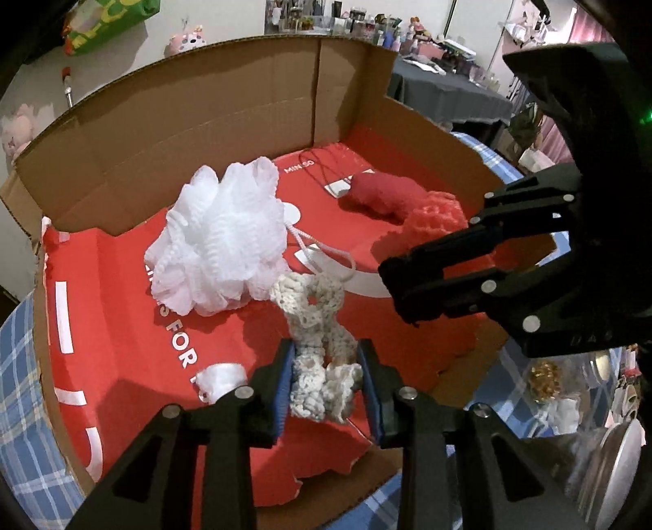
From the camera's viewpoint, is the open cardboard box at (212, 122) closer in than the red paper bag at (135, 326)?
no
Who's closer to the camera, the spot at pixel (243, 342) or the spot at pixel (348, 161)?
the spot at pixel (243, 342)
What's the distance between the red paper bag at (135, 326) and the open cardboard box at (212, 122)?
17.6 centimetres
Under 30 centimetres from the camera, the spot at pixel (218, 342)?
yes
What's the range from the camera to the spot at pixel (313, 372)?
10.2 centimetres
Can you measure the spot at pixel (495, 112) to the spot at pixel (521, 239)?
135.5 centimetres
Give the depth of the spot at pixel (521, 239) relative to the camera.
17.5 centimetres
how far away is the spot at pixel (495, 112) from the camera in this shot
88.1 centimetres
